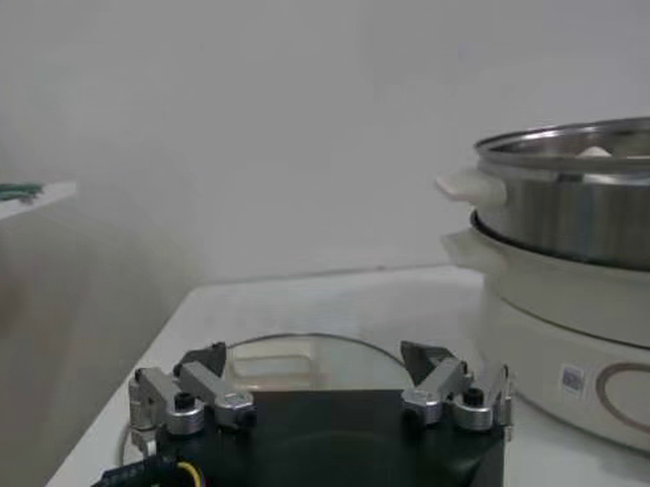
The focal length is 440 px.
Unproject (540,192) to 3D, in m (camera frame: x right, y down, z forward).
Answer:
(0.155, -0.037, 0.325)

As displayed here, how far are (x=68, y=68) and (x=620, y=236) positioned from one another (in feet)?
2.378

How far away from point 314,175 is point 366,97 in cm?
13.9

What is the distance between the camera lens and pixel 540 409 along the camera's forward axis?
0.384 metres

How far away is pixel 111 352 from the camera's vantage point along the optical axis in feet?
2.564

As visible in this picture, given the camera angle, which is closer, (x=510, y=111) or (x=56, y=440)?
(x=510, y=111)

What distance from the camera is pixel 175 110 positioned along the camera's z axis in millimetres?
656

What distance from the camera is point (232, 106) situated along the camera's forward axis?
0.657m

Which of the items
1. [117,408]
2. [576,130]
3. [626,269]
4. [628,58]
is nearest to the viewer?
[626,269]

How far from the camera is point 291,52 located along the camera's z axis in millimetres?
634

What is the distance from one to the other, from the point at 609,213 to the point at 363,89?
435mm

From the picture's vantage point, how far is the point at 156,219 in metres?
0.708

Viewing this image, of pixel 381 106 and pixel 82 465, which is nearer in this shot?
pixel 82 465

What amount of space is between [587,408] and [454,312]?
0.775ft

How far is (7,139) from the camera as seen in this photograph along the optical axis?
0.665m

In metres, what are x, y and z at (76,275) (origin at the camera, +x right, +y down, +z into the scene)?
(-0.441, 0.057, 0.735)

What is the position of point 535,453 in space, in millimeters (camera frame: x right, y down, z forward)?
(160, 160, 340)

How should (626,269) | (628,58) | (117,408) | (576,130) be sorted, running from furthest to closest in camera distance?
(628,58) → (576,130) → (117,408) → (626,269)

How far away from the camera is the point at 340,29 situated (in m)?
0.626

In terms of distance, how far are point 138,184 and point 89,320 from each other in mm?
278

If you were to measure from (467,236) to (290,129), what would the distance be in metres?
0.357

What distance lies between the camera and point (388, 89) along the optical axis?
0.652 m
